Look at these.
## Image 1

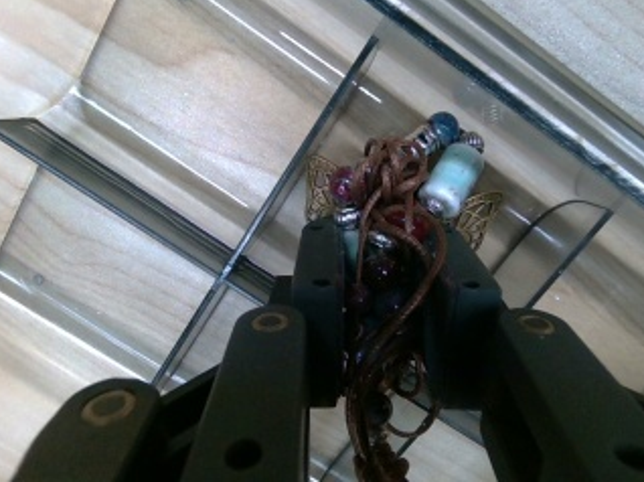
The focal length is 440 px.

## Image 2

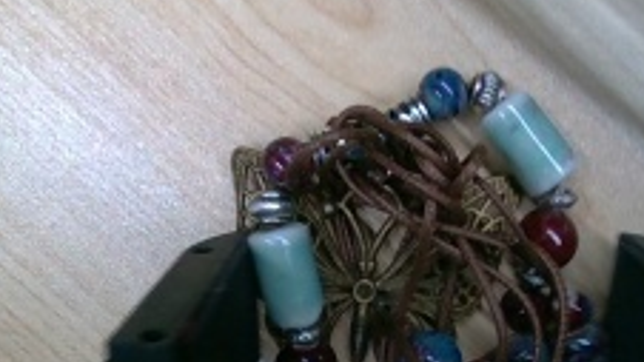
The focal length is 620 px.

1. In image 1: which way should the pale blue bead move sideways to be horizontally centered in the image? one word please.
left
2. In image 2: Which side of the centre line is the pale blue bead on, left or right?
right
